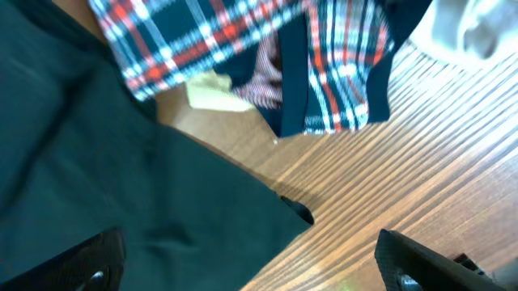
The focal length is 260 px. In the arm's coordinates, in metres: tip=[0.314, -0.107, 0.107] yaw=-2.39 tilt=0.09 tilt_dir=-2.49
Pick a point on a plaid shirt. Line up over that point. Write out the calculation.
Plaid shirt: pixel (173, 36)
Spot straight below the gripper: (242, 125)
Error right in the picture ≈ -0.037 m
Error up in the picture ≈ 0.065 m
Picture right, in the arm's axes = (cos(yaw), sin(yaw)) = (cos(-2.39), sin(-2.39)) = (-0.731, -0.683)
Picture up, in the arm's axes = (-sin(yaw), cos(yaw)) = (0.683, -0.731)
Move = error right × picture right + error up × picture up = -0.037 × (-0.731, -0.683) + 0.065 × (0.683, -0.731) = (0.071, -0.022) m
New position = tip + move = (0.314, -0.107) + (0.071, -0.022) = (0.385, -0.129) m
Distance to move = √(0.071² + (-0.022)²) = 0.074 m
Lined up before the move (within 0.02 m)? 0.074 ≥ 0.02, so no
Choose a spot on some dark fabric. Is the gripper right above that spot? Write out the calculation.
Dark fabric: pixel (103, 170)
Spot straight below the gripper: (242, 125)
Error right in the picture ≈ -0.113 m
Error up in the picture ≈ -0.036 m
Picture right, in the arm's axes = (cos(yaw), sin(yaw)) = (cos(-2.39), sin(-2.39)) = (-0.731, -0.683)
Picture up, in the arm's axes = (-sin(yaw), cos(yaw)) = (0.683, -0.731)
Move = error right × picture right + error up × picture up = -0.113 × (-0.731, -0.683) + (-0.036) × (0.683, -0.731) = (0.058, 0.103) m
New position = tip + move = (0.314, -0.107) + (0.058, 0.103) = (0.372, -0.004) m
Distance to move = √(0.058² + 0.103²) = 0.118 m
Lined up (within 0.02 m)? 0.118 ≥ 0.02, so no
